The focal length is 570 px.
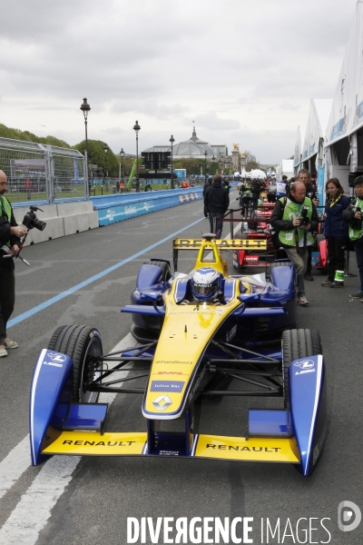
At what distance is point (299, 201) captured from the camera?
797 centimetres

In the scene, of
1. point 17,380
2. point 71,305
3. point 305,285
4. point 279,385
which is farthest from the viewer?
point 305,285

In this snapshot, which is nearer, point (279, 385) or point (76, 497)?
point (76, 497)

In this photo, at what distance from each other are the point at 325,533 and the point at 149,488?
3.27 ft

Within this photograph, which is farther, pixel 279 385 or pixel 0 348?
pixel 0 348

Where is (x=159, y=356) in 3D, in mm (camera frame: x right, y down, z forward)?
(-146, 550, 3756)

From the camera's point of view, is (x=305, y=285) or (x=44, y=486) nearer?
(x=44, y=486)

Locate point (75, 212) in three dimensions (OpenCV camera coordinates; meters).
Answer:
(-3.52, -2.01, 19.08)

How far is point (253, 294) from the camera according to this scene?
203 inches

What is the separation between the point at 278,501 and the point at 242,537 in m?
0.36

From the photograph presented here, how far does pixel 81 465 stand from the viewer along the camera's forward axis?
141 inches

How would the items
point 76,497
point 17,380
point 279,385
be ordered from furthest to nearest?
point 17,380 > point 279,385 > point 76,497

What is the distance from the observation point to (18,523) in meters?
2.95

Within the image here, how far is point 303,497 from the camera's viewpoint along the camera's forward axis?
318cm

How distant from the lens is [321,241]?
10.8 metres

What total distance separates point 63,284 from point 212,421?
5.82m

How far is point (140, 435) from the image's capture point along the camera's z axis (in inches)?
137

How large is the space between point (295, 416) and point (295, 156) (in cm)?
3566

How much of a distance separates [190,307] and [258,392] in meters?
1.03

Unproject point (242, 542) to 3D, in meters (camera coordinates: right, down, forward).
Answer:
(0.30, 1.33, 2.82)

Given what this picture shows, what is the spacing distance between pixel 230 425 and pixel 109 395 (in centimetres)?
113

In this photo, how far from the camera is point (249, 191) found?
22.1 m

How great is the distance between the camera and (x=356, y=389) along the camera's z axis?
15.8 feet
